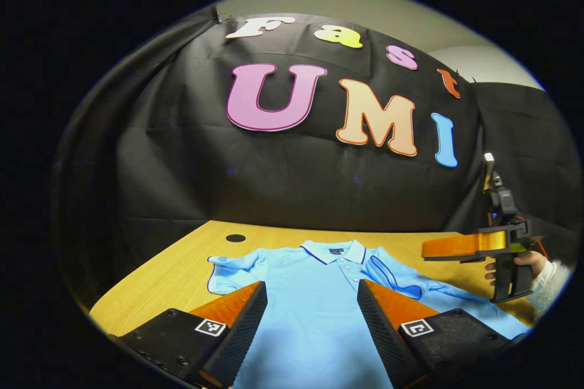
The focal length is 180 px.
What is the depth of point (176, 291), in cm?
18.0
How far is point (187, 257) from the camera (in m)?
0.28
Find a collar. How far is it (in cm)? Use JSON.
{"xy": [318, 249], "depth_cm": 42.6}
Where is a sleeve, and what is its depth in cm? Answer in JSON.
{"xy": [240, 271], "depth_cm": 28.5}
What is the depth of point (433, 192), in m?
0.62
